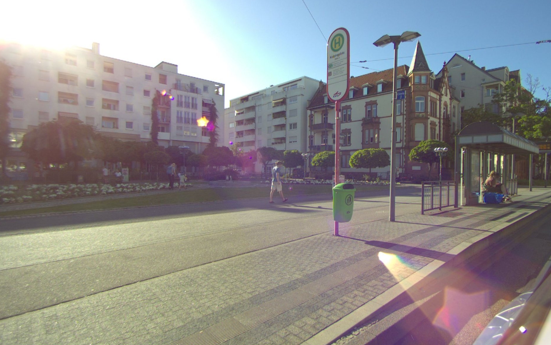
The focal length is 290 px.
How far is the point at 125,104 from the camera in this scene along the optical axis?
156 feet

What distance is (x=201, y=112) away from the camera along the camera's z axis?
5609 cm

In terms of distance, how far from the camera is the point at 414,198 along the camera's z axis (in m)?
15.2

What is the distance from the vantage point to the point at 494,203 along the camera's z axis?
11.0 metres

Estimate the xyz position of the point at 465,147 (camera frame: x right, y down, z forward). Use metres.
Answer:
(7.17, -0.91, 11.15)

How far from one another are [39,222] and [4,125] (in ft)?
138

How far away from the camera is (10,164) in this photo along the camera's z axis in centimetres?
4001

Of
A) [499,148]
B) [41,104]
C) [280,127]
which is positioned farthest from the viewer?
[280,127]

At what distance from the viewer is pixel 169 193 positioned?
50.8 ft

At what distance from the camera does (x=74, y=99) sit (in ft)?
146

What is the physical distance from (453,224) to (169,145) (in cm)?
4624

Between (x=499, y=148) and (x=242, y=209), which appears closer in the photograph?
(x=242, y=209)

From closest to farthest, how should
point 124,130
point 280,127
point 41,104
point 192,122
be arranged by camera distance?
point 41,104, point 124,130, point 192,122, point 280,127

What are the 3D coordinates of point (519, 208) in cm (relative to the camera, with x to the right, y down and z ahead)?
(778, 109, 946)

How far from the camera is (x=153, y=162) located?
105 ft

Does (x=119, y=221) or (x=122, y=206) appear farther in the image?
(x=122, y=206)

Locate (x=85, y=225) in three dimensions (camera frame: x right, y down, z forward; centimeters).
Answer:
(-507, 135, 768)

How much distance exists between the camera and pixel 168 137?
170 feet

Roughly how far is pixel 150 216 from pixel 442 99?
165ft

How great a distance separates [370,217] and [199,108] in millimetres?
52320

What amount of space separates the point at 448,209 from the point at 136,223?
9348 mm

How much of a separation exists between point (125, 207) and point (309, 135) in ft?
165

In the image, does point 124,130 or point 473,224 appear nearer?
point 473,224
